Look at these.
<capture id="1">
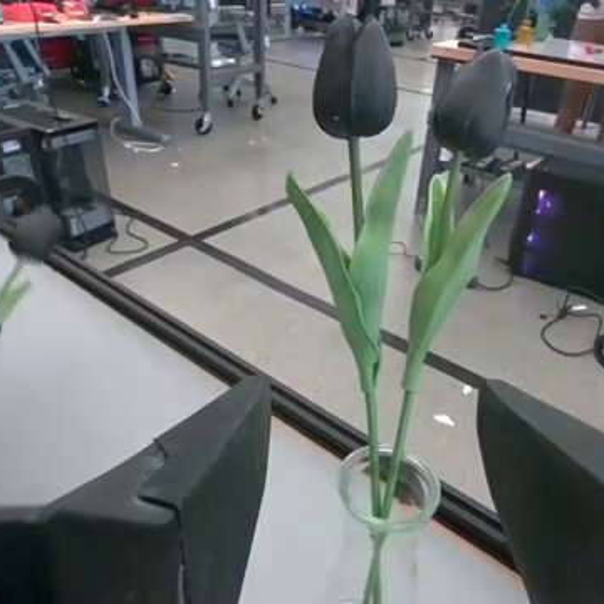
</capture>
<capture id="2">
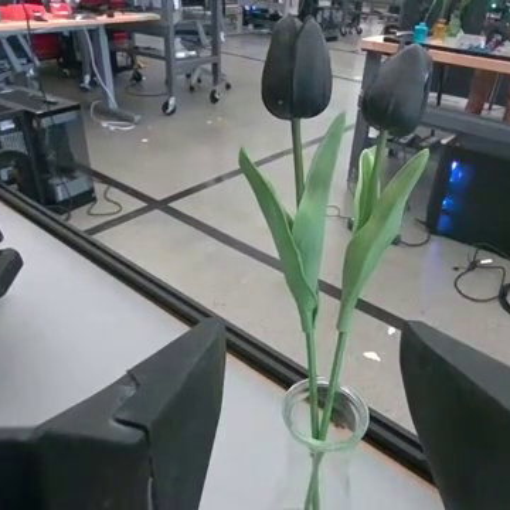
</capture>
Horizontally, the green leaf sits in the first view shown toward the right.
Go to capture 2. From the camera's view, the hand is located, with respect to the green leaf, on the left.
